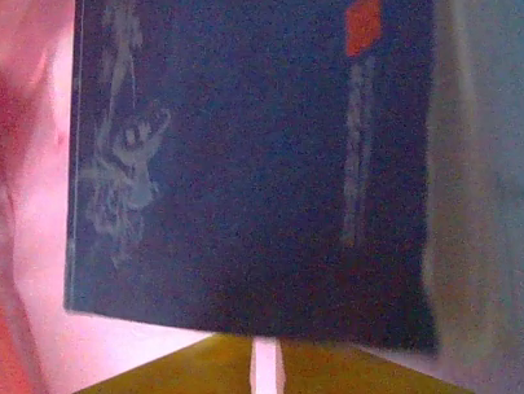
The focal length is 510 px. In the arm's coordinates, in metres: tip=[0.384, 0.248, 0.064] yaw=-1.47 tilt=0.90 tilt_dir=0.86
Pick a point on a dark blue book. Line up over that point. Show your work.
Dark blue book: at (243, 84)
Spot straight below the gripper: (283, 349)
Error right in the image ≈ -0.007 m
Error up in the image ≈ 0.053 m
Image right, in the arm's axes = (cos(yaw), sin(yaw)) = (cos(-1.47), sin(-1.47)) = (0.101, -0.995)
Image up, in the arm's axes = (-sin(yaw), cos(yaw)) = (0.995, 0.101)
Move = error right × image right + error up × image up = -0.007 × (0.101, -0.995) + 0.053 × (0.995, 0.101) = (0.052, 0.012) m
Target = tip + move = (0.384, 0.248) + (0.052, 0.012) = (0.436, 0.260) m
Distance to move = √(0.052² + 0.012²) = 0.053 m
Lined up before the move (within 0.02 m)? 0.053 ≥ 0.02, so no
